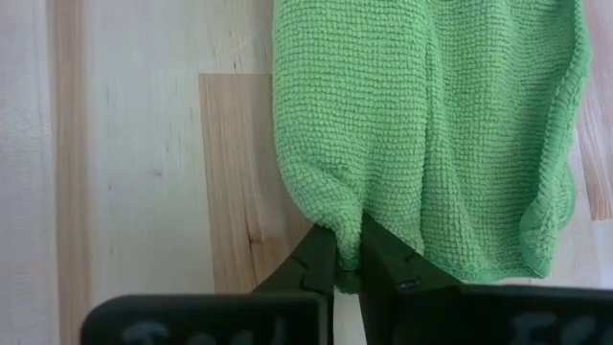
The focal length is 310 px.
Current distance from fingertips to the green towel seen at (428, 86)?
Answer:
about 5.8 centimetres
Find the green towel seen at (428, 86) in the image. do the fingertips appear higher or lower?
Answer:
lower
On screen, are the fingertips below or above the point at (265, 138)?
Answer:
below
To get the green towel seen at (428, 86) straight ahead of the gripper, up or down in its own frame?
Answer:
up
